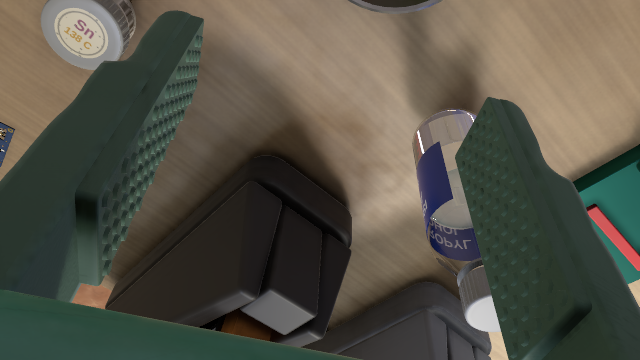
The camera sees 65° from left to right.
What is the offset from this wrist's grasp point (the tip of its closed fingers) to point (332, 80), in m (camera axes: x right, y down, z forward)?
(0.002, -0.033, 0.160)

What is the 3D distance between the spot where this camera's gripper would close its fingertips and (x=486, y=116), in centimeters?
4.1

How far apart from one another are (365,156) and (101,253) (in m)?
0.26

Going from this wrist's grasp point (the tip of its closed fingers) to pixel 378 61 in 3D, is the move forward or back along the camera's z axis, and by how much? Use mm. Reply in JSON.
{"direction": "forward", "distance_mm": 151}

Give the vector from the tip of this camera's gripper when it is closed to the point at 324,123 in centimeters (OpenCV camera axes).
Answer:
(-0.3, -0.9, 17.9)

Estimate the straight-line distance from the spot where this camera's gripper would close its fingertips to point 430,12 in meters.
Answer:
0.16

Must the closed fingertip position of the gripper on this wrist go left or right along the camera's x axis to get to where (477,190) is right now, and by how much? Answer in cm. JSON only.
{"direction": "right", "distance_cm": 3.4}

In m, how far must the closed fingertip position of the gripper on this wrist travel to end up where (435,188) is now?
0.14

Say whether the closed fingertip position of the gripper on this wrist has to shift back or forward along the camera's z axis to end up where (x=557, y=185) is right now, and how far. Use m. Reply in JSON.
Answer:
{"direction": "back", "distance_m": 0.034}

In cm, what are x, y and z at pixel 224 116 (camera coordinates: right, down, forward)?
(-6.1, -4.1, 32.3)

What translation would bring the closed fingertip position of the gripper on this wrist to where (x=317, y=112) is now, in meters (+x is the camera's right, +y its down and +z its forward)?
(-0.007, -0.015, 0.174)

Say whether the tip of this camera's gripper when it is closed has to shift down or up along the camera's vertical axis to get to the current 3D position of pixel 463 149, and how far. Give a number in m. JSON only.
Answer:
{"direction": "down", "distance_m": 0.018}

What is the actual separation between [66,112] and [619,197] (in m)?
0.35

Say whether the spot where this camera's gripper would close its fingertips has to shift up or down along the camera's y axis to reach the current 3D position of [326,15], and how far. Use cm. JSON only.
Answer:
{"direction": "up", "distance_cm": 6.4}

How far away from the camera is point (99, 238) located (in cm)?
8.0

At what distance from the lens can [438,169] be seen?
0.27 metres

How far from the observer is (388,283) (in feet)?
1.37

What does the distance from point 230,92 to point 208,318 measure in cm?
13.7

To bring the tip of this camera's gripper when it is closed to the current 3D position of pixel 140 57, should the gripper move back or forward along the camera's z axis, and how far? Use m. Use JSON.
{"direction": "back", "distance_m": 0.038}

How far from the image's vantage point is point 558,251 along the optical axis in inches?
3.68
